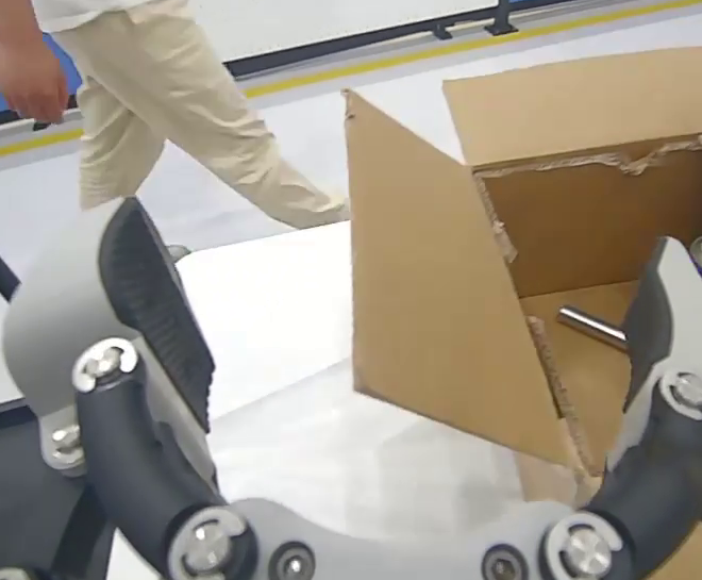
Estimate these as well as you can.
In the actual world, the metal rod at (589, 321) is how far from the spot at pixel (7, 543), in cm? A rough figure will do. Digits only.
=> 68
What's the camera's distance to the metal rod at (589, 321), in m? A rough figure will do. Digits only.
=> 0.43
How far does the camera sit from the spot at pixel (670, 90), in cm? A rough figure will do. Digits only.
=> 39
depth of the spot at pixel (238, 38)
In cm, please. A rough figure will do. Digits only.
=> 211
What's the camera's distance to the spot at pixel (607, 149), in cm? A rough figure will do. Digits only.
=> 36
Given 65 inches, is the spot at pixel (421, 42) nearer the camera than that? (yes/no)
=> no
